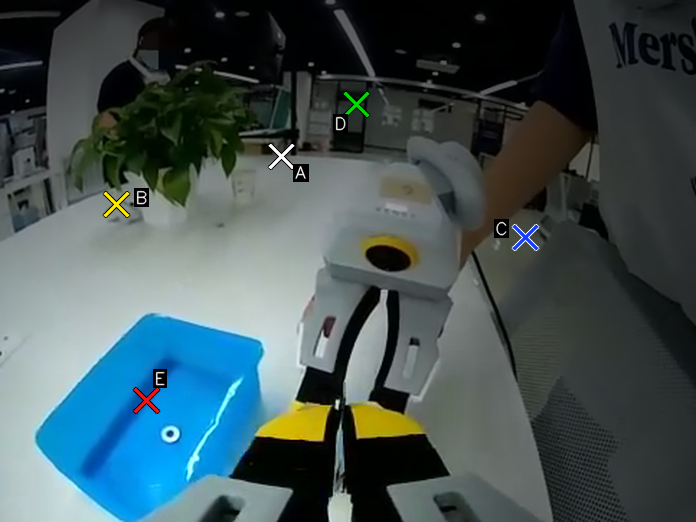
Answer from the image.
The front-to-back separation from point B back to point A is 1070 millimeters.
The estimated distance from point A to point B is 1179 millimeters.
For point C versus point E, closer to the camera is point E.
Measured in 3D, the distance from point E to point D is 6234 millimeters.
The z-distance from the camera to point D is 5511 millimeters.
